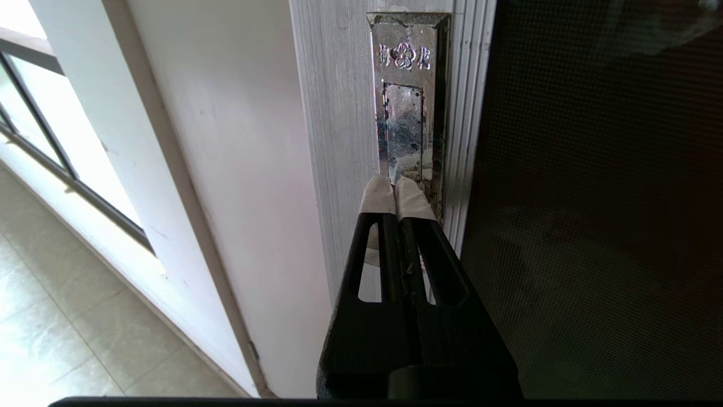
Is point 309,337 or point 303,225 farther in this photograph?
point 309,337

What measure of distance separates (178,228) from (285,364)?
18.77 inches

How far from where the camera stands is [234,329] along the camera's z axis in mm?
1104

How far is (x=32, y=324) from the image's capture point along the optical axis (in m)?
1.878

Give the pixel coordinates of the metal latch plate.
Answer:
[407,107]

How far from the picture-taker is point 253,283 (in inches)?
34.13

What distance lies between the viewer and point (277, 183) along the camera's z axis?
56.9cm

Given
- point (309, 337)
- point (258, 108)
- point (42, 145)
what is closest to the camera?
point (258, 108)

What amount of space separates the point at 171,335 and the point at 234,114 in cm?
160.2

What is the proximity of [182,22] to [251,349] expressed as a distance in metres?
0.974

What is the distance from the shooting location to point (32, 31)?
1.099m

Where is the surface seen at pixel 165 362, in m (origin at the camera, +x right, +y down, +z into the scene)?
(-0.892, 0.711, 1.647)

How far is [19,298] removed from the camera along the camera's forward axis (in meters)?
2.028

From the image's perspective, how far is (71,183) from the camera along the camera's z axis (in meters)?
1.920

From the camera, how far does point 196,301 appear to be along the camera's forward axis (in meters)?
1.203

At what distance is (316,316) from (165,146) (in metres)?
0.460

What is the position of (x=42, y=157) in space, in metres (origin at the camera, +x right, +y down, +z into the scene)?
(-1.938, -0.280, 2.201)

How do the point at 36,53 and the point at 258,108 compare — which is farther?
the point at 36,53
